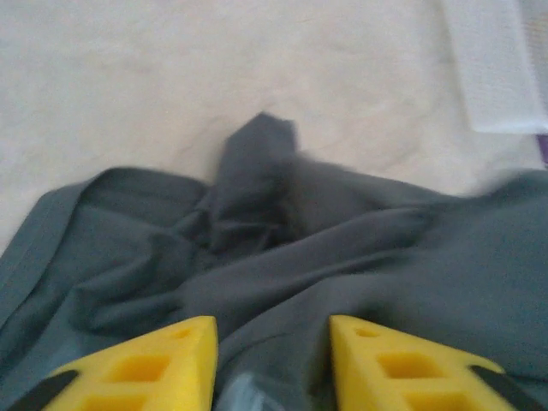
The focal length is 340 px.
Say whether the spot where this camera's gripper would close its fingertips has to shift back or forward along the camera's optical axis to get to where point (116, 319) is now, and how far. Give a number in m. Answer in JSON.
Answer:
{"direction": "forward", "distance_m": 0.137}

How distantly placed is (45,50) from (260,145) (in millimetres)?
179

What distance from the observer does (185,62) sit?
0.304 metres

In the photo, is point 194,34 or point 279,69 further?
point 279,69

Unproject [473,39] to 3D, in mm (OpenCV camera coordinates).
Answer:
(279, -228, 455)

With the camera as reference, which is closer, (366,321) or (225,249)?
(366,321)

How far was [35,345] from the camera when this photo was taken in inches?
8.23

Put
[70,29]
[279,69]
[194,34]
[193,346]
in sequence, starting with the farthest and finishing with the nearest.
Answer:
[279,69] > [194,34] > [70,29] > [193,346]

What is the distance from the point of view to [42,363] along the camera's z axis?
0.203 metres

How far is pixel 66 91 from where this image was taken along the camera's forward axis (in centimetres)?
25.5

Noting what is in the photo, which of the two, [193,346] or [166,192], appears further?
[166,192]

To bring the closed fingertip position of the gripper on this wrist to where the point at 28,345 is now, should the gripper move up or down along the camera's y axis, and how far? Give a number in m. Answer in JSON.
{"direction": "down", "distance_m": 0.052}

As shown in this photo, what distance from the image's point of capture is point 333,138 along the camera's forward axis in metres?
0.368

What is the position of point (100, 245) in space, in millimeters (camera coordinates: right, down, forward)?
(-120, 28, 238)

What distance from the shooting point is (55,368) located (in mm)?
204

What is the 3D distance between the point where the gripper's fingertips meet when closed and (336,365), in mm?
19

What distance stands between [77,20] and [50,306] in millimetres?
222

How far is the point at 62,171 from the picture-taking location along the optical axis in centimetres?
24.5

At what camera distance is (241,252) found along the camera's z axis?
0.273 m

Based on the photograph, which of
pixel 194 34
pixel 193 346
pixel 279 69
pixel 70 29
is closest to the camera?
pixel 193 346

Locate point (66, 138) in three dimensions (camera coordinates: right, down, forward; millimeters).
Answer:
(-152, -51, 250)

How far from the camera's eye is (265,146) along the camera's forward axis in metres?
0.281

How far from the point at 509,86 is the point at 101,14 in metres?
0.457

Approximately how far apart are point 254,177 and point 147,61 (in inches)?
5.44

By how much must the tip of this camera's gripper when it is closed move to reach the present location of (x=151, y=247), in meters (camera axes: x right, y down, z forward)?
(-0.086, -0.006, 0.151)

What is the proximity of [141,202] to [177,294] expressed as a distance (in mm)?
76

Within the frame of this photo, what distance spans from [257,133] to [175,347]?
227 mm
